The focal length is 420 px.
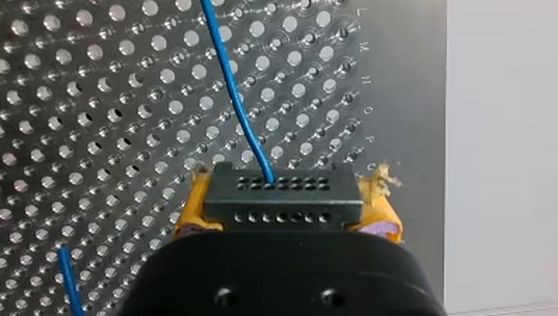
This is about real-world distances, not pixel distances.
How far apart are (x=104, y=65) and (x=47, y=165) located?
8.5 centimetres

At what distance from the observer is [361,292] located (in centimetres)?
7.2

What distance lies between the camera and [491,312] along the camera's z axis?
0.344m

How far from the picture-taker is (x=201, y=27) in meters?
0.254

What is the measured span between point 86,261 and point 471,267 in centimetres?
29.6

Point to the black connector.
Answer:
(280, 197)

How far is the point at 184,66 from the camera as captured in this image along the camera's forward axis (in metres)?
0.264

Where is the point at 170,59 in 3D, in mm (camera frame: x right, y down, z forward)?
(-67, -61, 262)

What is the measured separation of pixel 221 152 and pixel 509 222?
0.716 feet

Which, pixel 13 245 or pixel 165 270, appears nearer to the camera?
pixel 165 270

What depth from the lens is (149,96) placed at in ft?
0.890

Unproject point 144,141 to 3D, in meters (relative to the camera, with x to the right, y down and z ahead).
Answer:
(-0.090, -0.011, 0.283)

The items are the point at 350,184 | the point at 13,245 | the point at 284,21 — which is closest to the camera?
the point at 350,184

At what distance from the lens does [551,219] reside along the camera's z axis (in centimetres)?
31.2

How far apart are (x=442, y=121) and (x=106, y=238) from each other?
252mm

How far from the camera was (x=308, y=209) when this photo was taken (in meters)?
0.116

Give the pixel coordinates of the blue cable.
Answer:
(235,96)

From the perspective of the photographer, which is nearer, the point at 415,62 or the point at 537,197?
the point at 415,62

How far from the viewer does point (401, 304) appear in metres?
0.070
